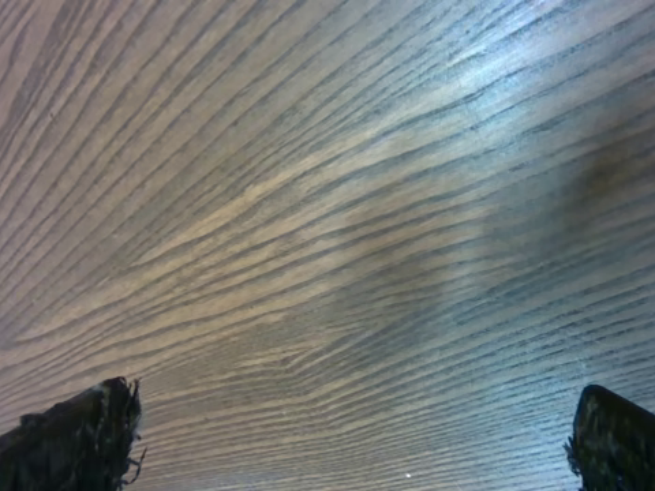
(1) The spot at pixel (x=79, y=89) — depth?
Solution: 0.213 m
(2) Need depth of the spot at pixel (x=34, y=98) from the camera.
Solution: 0.229 m
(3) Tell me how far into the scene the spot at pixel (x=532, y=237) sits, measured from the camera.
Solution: 0.141 m
